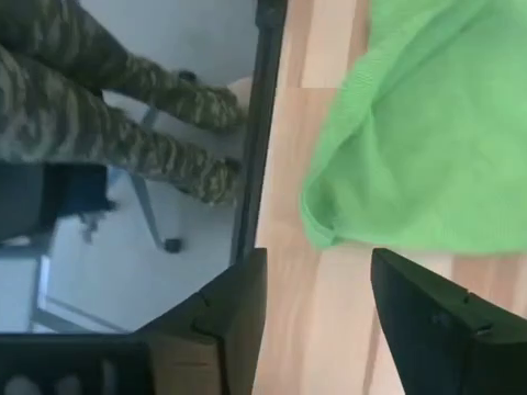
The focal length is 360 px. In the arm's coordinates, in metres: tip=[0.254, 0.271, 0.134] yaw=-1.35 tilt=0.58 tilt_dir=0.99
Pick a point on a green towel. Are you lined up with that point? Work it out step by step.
Green towel: pixel (475, 155)
Where the gripper would land: (389, 236)
Offset right in the image ≈ 0.054 m
Offset up in the image ≈ 0.052 m
Image right, in the arm's axes = (cos(yaw), sin(yaw)) = (cos(-1.35), sin(-1.35)) = (0.219, -0.976)
Image up, in the arm's axes = (-sin(yaw), cos(yaw)) = (0.976, 0.219)
Move = offset right × image right + offset up × image up = 0.054 × (0.219, -0.976) + 0.052 × (0.976, 0.219) = (0.063, -0.041) m
Target = tip + move = (0.254, 0.271) + (0.063, -0.041) = (0.317, 0.230) m
Length of the move = √(0.063² + (-0.041)²) = 0.075 m
Lined up (within 0.02 m)? 0.075 ≥ 0.02, so no
